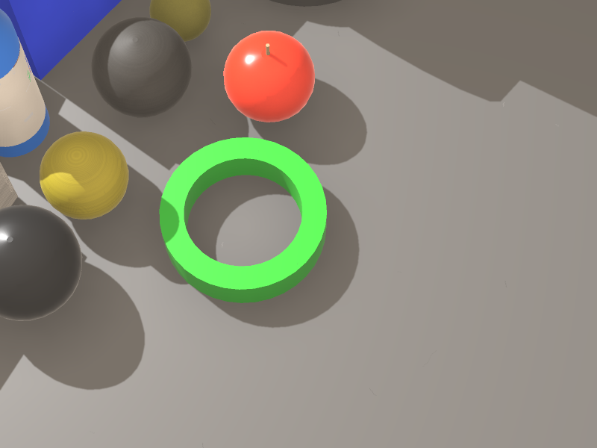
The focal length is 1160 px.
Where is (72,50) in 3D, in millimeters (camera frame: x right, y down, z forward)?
(-160, -123, 822)

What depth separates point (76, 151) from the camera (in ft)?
2.377

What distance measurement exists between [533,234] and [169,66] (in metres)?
0.261

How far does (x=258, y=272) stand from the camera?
0.726 meters

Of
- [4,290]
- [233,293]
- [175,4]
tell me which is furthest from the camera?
[175,4]

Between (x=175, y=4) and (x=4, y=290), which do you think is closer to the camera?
(x=4, y=290)

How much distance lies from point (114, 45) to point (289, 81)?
11.5 centimetres

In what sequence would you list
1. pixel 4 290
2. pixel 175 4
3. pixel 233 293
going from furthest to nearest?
1. pixel 175 4
2. pixel 233 293
3. pixel 4 290

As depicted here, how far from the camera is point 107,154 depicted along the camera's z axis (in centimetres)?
73.1

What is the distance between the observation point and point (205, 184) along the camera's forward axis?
0.770m

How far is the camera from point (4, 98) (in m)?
0.723

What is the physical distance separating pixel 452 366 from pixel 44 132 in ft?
1.032

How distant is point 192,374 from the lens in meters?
0.724

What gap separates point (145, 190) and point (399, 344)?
7.79 inches

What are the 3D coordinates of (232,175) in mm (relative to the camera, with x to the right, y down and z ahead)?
(-44, -33, 778)

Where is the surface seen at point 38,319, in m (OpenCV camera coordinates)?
(-0.165, 0.061, 0.739)

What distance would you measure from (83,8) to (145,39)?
0.265 ft

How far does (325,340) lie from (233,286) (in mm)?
68

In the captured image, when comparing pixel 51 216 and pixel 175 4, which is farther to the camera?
pixel 175 4

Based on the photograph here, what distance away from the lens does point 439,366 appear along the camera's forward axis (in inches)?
28.55

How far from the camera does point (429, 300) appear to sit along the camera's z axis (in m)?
0.743

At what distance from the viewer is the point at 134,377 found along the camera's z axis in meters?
0.723
